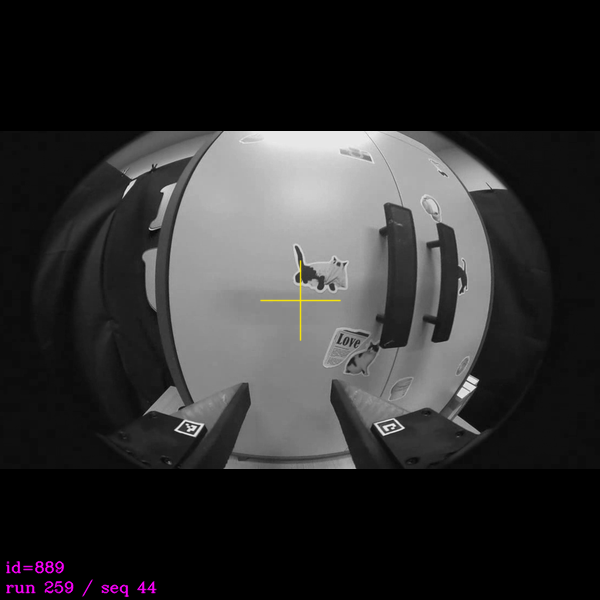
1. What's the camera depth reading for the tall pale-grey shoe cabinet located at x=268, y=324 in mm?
151
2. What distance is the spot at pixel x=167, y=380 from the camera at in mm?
545
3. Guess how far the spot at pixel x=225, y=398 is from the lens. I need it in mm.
103
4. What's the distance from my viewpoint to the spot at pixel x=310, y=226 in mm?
144
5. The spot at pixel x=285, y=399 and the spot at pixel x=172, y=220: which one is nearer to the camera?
spot at pixel x=172, y=220
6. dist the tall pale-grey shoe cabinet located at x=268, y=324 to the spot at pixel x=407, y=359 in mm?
173
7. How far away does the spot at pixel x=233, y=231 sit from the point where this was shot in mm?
138
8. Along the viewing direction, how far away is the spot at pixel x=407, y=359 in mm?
175
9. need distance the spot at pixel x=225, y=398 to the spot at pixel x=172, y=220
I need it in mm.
199
